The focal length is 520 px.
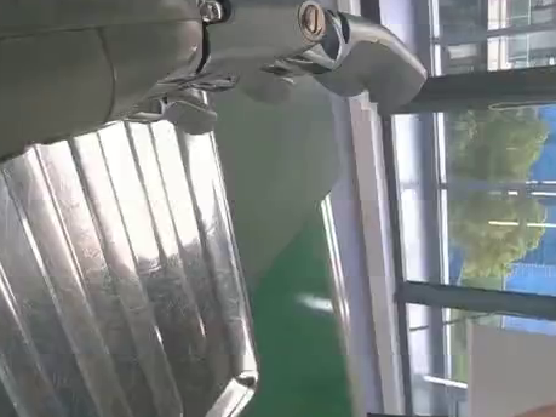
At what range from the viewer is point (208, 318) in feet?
1.19

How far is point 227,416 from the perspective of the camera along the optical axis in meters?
0.36

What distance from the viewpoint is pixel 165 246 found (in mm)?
323

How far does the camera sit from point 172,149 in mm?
324

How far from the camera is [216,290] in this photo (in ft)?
1.20

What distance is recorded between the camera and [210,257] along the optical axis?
0.36m

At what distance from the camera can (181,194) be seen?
333mm

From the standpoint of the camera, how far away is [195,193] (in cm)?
34.1

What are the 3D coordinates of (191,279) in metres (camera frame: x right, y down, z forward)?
(-0.059, 0.048, 0.346)

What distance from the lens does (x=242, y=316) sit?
1.256 feet
